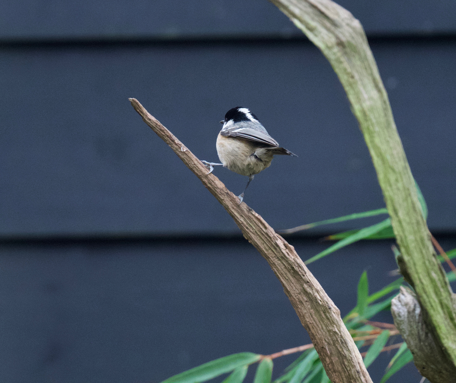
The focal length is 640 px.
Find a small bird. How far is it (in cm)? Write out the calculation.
Position in the image: (245, 145)
Endpoints: (232, 108), (255, 174)
Size in the image = √((255 - 232)² + (174 - 108)²) = 70 px
Physical size ≈ 6.0 cm
Distance from the camera = focal length · physical size / size in the image = 640 · 6.0 / 70 = 54.9 cm
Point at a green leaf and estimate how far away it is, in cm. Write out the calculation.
Position in the image: (336, 220)
Endpoints: (278, 232), (386, 209)
Size in the image = √((386 - 278)² + (232 - 209)²) = 110 px
Physical size ≈ 10.3 cm
Distance from the camera = focal length · physical size / size in the image = 640 · 10.3 / 110 = 59.9 cm
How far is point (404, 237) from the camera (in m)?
0.322
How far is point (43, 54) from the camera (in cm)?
79.2
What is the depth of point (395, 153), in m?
0.319
